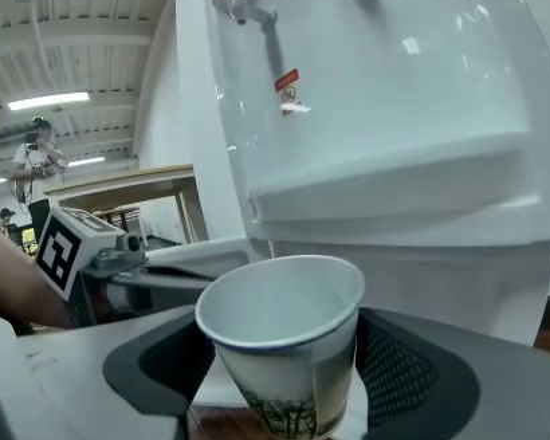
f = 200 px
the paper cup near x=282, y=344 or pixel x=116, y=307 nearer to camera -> the paper cup near x=282, y=344
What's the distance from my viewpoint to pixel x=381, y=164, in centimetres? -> 9.4 cm
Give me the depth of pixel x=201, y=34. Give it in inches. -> 23.9 in
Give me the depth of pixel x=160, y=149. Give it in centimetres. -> 226.0 cm
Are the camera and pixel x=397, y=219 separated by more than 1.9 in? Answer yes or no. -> yes
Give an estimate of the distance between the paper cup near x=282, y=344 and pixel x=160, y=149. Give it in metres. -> 2.772 m
